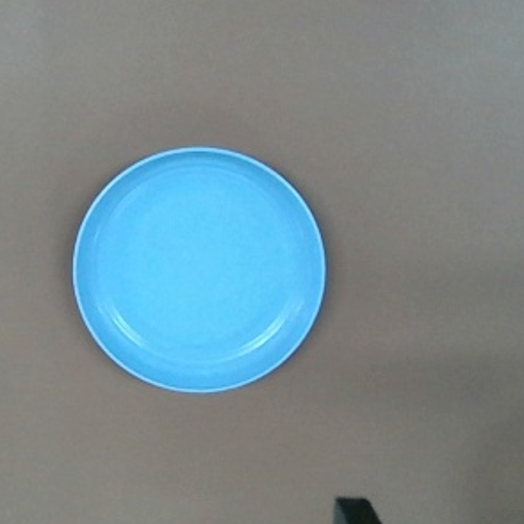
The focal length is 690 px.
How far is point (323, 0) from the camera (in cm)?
52.2
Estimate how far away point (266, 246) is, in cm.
55.6
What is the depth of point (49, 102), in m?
0.545
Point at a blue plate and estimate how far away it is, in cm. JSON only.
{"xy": [200, 252], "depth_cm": 56.0}
